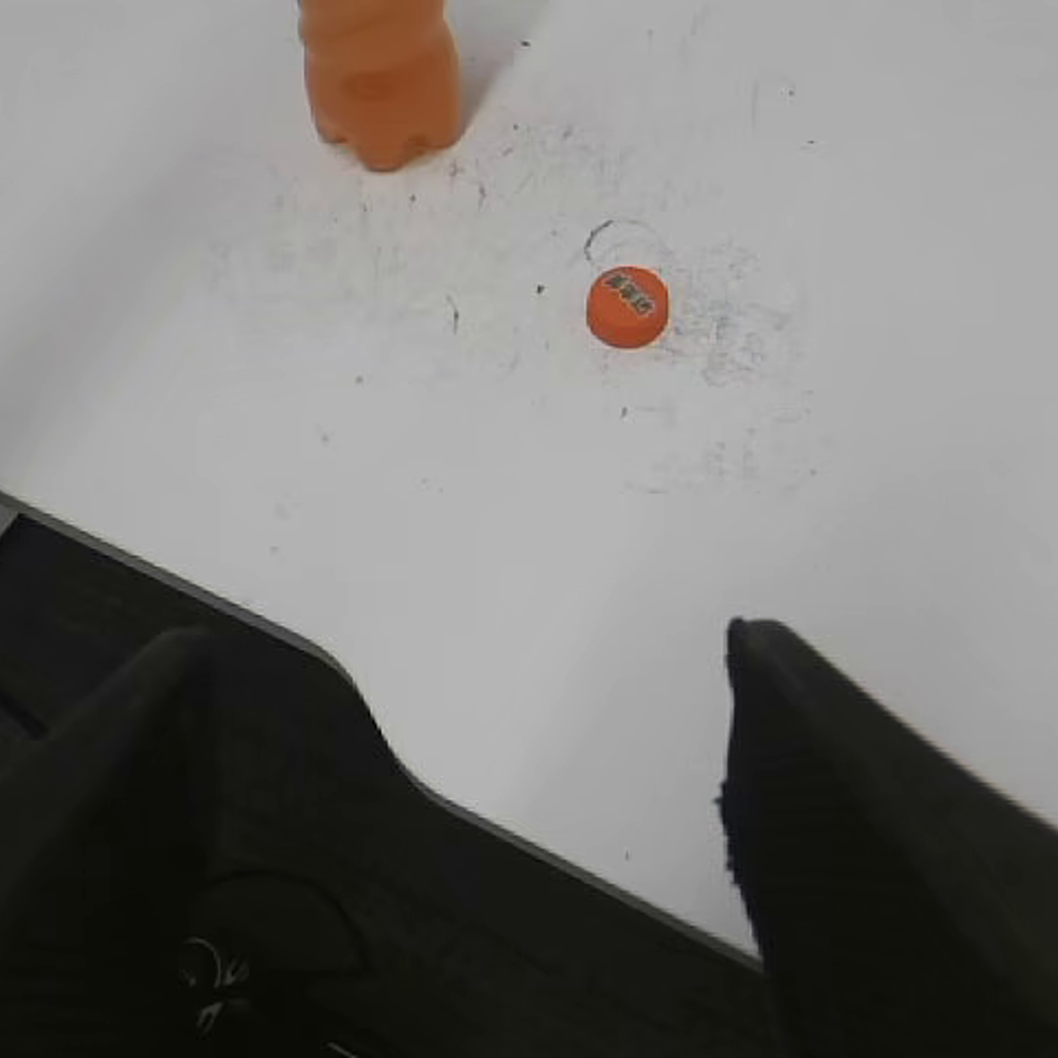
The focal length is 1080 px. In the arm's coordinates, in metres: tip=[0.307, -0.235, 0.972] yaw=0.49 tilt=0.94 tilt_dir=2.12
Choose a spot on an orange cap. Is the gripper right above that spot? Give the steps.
Orange cap: pixel (627, 307)
Going straight down, the gripper lands at: (516, 938)
Error right in the image ≈ 0.047 m
Error up in the image ≈ 0.209 m
Image right, in the arm's axes = (cos(yaw), sin(yaw)) = (cos(0.49), sin(0.49)) = (0.882, 0.471)
Image up, in the arm's axes = (-sin(yaw), cos(yaw)) = (-0.471, 0.882)
Move = error right × image right + error up × image up = 0.047 × (0.882, 0.471) + 0.209 × (-0.471, 0.882) = (-0.057, 0.206) m
Goal = tip + move = (0.307, -0.235) + (-0.057, 0.206) = (0.250, -0.029) m
Length of the move = √((-0.057)² + 0.206²) = 0.214 m
Lined up (within 0.02 m)? 0.214 ≥ 0.02, so no
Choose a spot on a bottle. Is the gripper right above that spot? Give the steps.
Bottle: pixel (382, 56)
Going straight down, the gripper lands at: (516, 938)
Error right in the image ≈ -0.040 m
Error up in the image ≈ 0.295 m
Image right, in the arm's axes = (cos(yaw), sin(yaw)) = (cos(0.49), sin(0.49)) = (0.882, 0.471)
Image up, in the arm's axes = (-sin(yaw), cos(yaw)) = (-0.471, 0.882)
Move = error right × image right + error up × image up = -0.040 × (0.882, 0.471) + 0.295 × (-0.471, 0.882) = (-0.174, 0.241) m
Goal = tip + move = (0.307, -0.235) + (-0.174, 0.241) = (0.133, 0.006) m
Length of the move = √((-0.174)² + 0.241²) = 0.297 m
Lined up (within 0.02 m)? 0.297 ≥ 0.02, so no
